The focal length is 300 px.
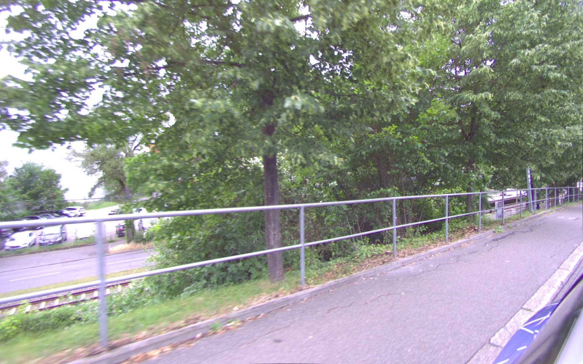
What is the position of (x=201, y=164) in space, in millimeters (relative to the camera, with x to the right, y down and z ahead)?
(-1375, -209, 4789)

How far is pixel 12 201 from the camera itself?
39606 millimetres

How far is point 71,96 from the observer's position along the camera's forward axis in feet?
13.6

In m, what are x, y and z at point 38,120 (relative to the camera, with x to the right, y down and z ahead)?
(-2.86, -0.64, 3.46)

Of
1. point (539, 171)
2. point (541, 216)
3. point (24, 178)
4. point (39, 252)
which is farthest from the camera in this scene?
point (24, 178)

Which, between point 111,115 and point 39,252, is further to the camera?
point 39,252

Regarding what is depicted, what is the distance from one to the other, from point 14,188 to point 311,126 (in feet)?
192

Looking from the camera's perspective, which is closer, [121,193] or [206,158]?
[206,158]

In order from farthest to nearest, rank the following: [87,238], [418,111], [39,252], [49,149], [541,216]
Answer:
[87,238]
[39,252]
[541,216]
[418,111]
[49,149]

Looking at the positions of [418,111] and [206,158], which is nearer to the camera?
[206,158]

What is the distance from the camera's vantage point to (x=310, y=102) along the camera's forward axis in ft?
9.69

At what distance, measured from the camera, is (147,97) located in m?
3.96

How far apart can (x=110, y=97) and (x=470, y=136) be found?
32.2 feet

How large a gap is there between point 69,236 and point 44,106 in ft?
130

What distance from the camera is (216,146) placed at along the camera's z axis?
12.2ft

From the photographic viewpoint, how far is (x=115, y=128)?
4350 mm

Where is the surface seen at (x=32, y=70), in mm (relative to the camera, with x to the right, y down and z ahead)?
(-2807, -1145, 3317)

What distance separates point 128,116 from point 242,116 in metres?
1.60

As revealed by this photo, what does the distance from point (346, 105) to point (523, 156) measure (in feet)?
30.5

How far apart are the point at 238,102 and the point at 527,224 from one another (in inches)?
373

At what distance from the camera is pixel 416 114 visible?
25.5 feet

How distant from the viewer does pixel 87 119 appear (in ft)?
12.5

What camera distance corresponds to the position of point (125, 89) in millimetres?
4307
